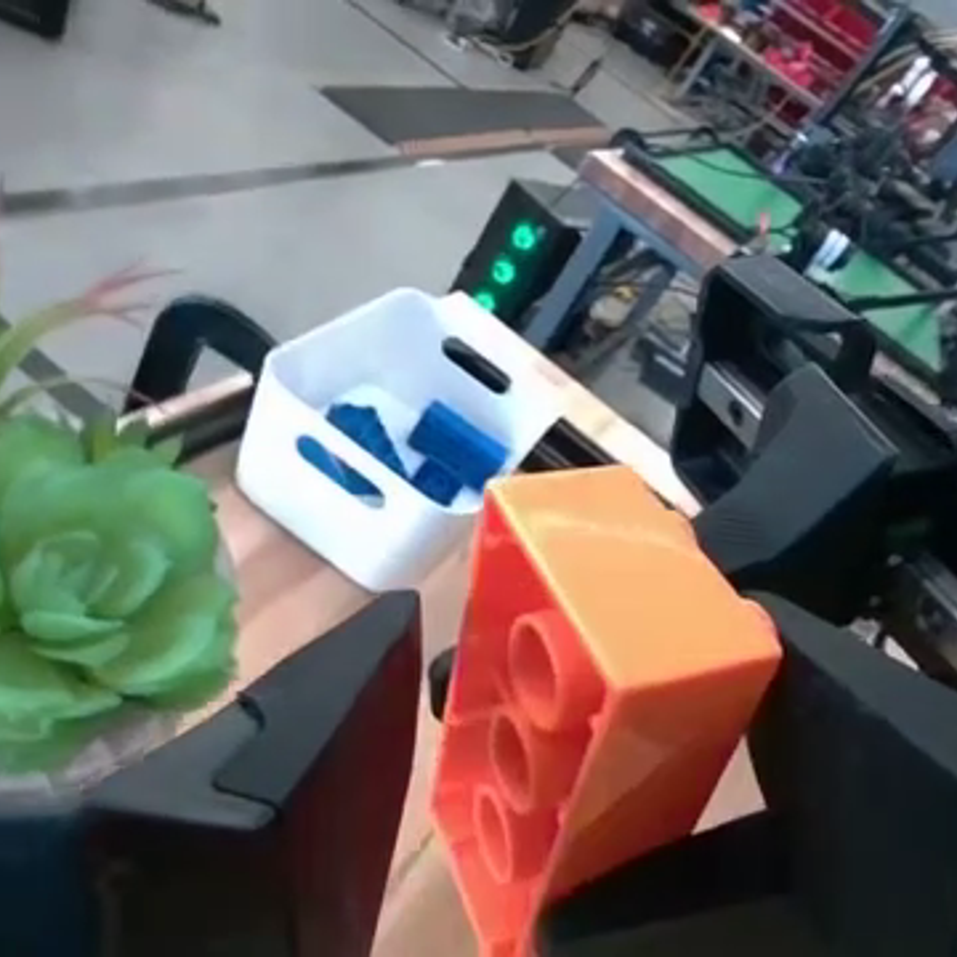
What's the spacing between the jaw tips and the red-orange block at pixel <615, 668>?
2.6 centimeters.
